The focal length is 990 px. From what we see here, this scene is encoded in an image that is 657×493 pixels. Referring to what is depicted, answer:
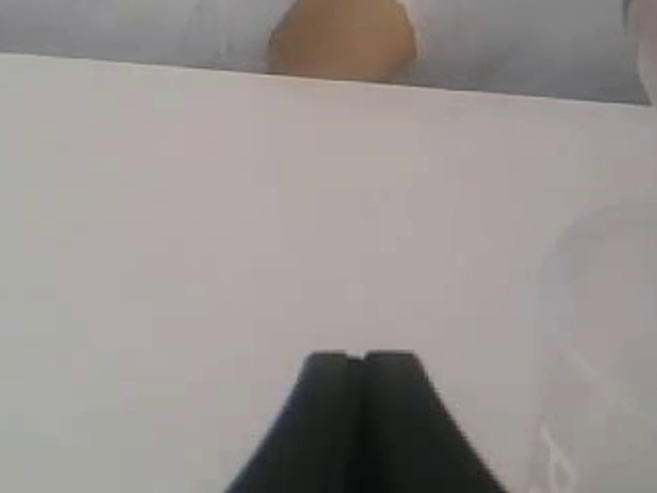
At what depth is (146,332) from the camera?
17.95 inches

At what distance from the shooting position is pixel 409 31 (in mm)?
760

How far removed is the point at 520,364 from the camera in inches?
17.98

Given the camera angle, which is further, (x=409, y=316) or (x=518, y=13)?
(x=518, y=13)

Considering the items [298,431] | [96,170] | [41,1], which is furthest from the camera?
[41,1]

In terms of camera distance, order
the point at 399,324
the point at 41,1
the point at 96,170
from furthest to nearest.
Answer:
1. the point at 41,1
2. the point at 96,170
3. the point at 399,324

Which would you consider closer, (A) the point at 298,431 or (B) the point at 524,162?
(A) the point at 298,431

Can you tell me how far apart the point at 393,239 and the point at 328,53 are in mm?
270

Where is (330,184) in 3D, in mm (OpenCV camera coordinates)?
(1, -36, 587)

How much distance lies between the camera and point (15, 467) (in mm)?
385

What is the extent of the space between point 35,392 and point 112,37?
411 millimetres

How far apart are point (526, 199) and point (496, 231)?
0.046 meters

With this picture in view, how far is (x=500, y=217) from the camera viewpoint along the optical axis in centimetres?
57.0

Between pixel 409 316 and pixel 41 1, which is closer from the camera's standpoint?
pixel 409 316

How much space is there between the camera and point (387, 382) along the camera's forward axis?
10.8 centimetres

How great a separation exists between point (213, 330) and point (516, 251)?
0.176m

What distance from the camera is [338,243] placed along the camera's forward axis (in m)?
0.534

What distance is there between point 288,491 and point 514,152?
0.577 metres

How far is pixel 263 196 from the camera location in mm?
568

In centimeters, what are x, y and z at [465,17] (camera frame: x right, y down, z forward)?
(10.7, -17.9, 76.0)

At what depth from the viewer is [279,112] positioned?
2.186ft

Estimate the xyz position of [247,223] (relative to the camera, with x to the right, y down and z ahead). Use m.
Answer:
(-0.044, -0.013, 0.543)

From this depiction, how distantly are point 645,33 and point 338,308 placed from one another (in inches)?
9.54
